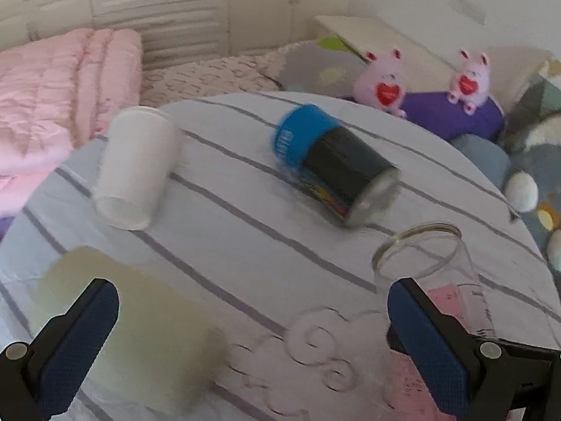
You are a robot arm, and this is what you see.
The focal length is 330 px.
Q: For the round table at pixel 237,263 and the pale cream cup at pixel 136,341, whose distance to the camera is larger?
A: The round table, by depth.
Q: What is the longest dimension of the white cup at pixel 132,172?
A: 10.9 cm end to end.
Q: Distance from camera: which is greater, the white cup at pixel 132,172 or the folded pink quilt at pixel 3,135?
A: The folded pink quilt, it's more distant.
